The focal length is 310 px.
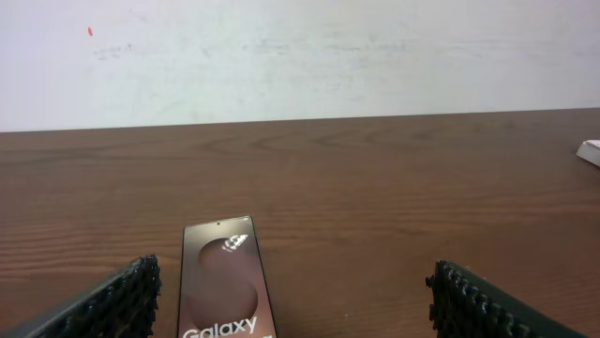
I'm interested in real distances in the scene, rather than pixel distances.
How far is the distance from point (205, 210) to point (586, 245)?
45.0 cm

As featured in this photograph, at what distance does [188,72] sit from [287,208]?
1.060ft

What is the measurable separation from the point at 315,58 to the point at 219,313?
46.5cm

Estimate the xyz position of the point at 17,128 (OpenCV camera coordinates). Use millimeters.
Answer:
(-494, -71, 522)

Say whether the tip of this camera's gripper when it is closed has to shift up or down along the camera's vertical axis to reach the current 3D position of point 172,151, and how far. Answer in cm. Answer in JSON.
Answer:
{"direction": "up", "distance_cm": 6.2}

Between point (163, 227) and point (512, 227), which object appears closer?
point (163, 227)

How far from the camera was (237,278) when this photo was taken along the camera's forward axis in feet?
0.938

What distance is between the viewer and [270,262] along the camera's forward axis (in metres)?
0.311

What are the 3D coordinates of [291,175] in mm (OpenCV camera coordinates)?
(-17, 8, 448)

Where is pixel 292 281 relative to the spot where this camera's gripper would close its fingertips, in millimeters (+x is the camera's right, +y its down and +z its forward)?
(-8, 74, 198)

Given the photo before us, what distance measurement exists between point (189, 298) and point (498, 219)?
369 millimetres

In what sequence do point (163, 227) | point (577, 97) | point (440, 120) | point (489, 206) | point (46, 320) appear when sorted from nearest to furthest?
1. point (46, 320)
2. point (163, 227)
3. point (489, 206)
4. point (440, 120)
5. point (577, 97)

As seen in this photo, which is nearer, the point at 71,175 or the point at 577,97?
the point at 71,175

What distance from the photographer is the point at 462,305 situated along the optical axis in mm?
78

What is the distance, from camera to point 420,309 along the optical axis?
27.2 cm

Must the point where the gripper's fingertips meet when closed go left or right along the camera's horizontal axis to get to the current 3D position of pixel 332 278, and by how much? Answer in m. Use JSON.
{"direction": "right", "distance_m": 0.030}

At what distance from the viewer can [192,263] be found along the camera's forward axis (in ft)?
0.987

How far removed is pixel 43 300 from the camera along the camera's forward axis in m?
0.262

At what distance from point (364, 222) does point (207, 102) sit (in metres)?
0.375

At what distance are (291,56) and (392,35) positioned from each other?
0.653 feet

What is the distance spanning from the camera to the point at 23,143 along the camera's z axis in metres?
0.496

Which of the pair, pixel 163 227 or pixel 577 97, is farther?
pixel 577 97

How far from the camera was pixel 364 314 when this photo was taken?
0.266 meters

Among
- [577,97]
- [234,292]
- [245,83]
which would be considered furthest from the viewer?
[577,97]

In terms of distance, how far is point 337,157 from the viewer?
0.501 meters

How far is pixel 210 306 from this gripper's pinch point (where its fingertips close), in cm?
20.2

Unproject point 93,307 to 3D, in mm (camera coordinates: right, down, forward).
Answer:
(-46, 30, 66)
